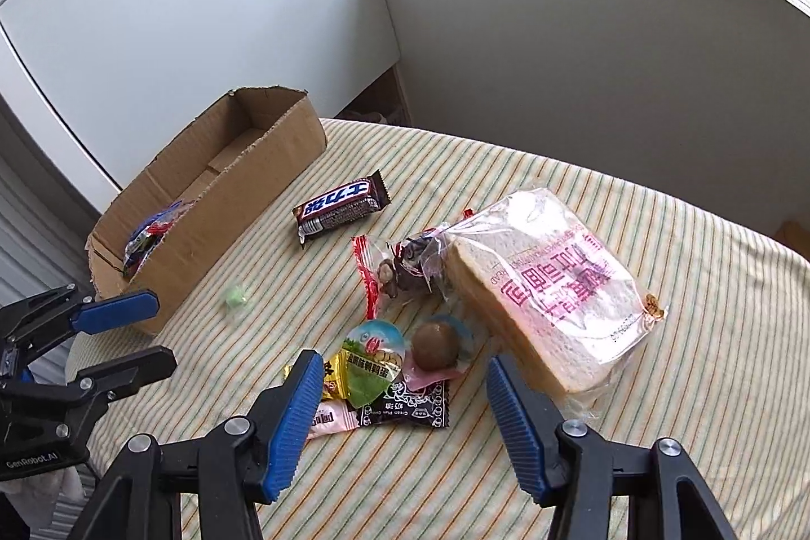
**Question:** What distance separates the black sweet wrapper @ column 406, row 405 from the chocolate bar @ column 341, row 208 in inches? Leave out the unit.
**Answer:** 5.7

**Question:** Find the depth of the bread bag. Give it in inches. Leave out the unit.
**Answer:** 6.0

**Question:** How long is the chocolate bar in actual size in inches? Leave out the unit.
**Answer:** 2.8

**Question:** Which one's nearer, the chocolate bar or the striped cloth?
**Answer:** striped cloth

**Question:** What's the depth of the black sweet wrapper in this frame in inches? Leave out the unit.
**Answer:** 6.8

